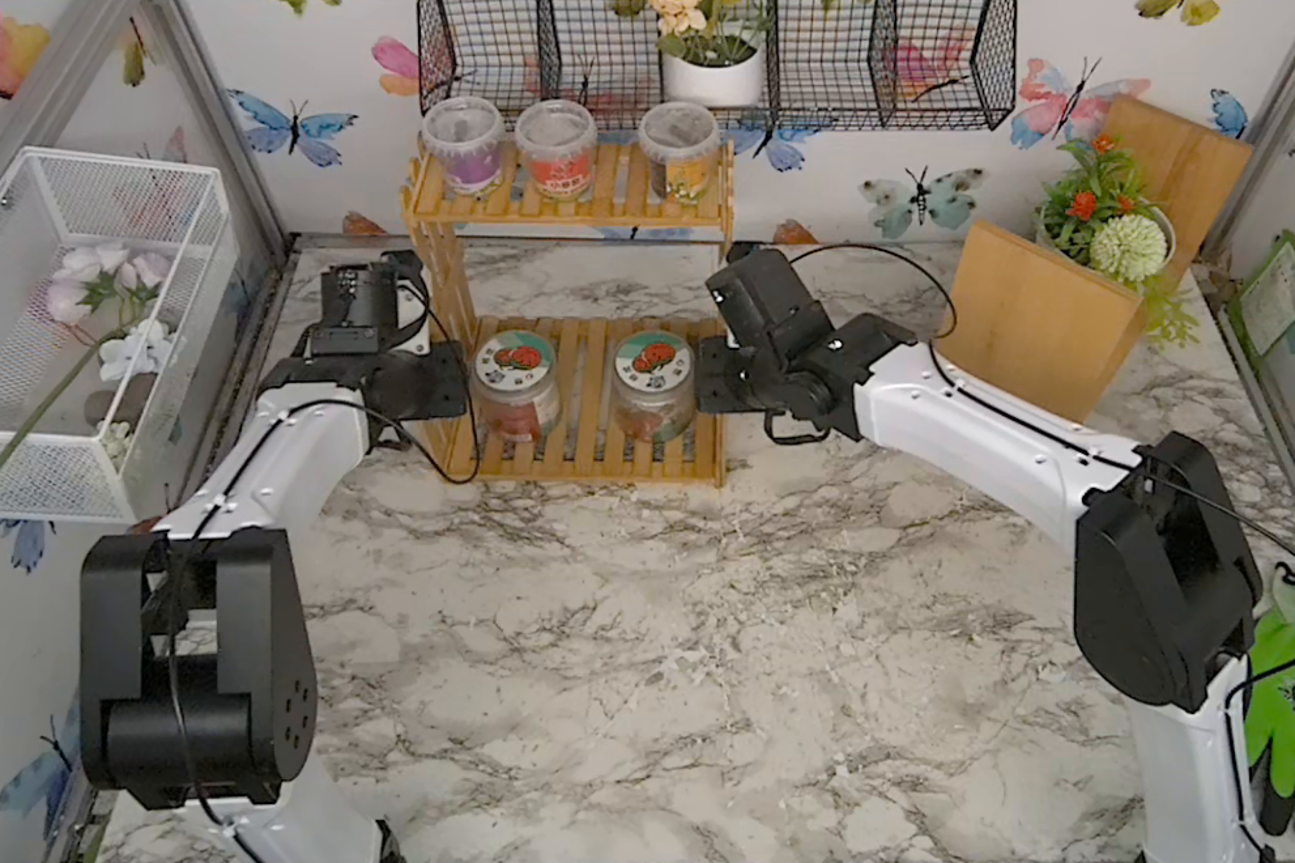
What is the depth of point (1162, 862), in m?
0.653
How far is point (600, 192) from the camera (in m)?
0.892
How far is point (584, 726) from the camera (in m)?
0.864
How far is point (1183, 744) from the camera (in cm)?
57.2
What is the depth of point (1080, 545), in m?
0.521
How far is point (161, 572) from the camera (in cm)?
49.5
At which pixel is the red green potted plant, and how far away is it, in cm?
(1099, 217), 93.9 cm
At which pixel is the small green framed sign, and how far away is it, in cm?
(1286, 287), 112.1 cm
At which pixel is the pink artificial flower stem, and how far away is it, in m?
(94, 288), 0.756 m
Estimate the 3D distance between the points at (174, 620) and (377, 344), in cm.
26.5
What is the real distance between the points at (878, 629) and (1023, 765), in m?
0.163
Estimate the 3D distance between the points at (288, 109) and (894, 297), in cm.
73.8
